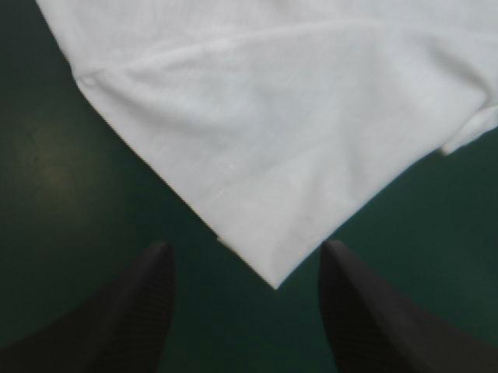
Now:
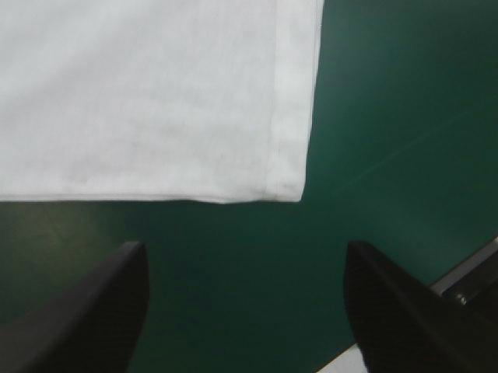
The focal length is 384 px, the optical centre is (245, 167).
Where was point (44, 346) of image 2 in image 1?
on the gripper
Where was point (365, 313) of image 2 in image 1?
on the gripper
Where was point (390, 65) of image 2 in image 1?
out of view
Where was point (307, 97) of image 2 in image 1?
out of view
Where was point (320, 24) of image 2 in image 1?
out of view
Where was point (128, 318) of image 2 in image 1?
on the gripper
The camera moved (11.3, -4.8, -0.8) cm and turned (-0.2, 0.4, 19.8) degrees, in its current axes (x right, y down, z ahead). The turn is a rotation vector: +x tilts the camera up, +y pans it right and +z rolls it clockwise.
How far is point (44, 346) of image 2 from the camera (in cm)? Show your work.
In image 1: it moves with the camera, so can't triangulate
Depth ≈ 6.6 cm
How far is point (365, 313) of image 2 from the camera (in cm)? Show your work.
In image 1: it moves with the camera, so can't triangulate
Depth ≈ 10.3 cm
